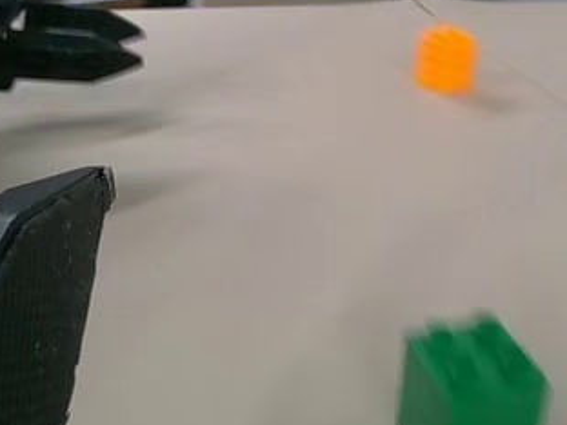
In camera coordinates, the point at column 273, row 402 has a depth of 26 centimeters.
The distance between the camera and the green block seen at column 475, row 405 comes out to 21 centimeters.
The range from the camera to the orange-yellow block seen at column 444, row 57 is 51 centimeters.
The point at column 466, row 420 lies at roughly 21 centimeters from the camera.
